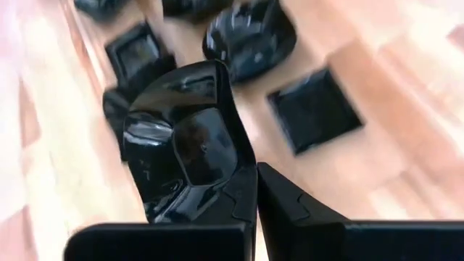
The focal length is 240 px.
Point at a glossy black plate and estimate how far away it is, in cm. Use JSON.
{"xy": [316, 114], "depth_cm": 20.6}
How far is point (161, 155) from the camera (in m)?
0.135
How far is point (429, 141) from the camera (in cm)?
18.4
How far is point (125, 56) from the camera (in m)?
0.277
